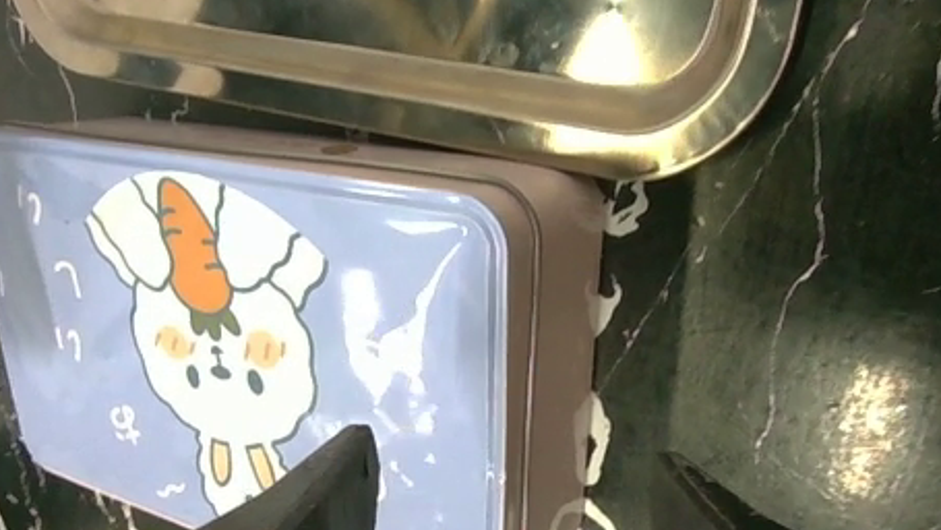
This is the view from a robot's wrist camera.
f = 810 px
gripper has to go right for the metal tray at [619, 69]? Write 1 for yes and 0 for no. 1
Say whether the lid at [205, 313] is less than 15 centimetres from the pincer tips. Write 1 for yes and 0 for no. 1
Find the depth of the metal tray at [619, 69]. Approx. 19.2 centimetres.
